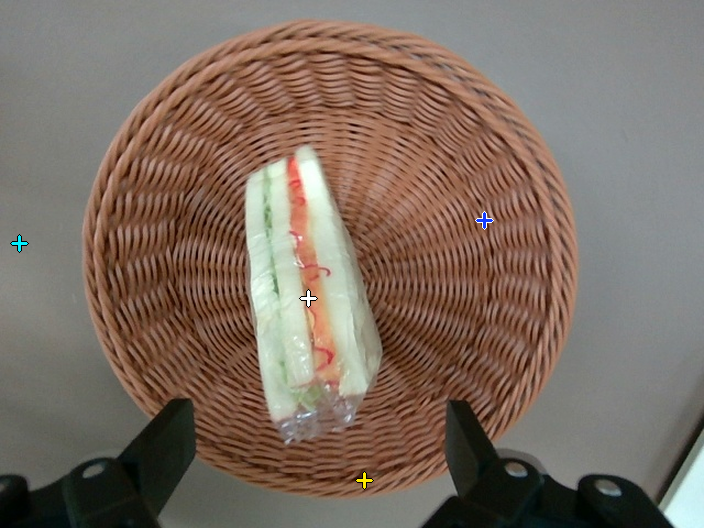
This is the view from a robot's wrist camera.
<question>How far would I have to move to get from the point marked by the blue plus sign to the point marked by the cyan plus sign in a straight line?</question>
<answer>32.9 cm.</answer>
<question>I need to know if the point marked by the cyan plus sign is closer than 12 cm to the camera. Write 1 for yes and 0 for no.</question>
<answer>0</answer>
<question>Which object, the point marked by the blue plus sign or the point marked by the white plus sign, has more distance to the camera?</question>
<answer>The point marked by the blue plus sign.</answer>
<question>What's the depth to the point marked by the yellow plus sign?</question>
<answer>28.7 cm.</answer>
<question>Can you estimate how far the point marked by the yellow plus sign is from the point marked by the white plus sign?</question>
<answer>15.6 cm.</answer>
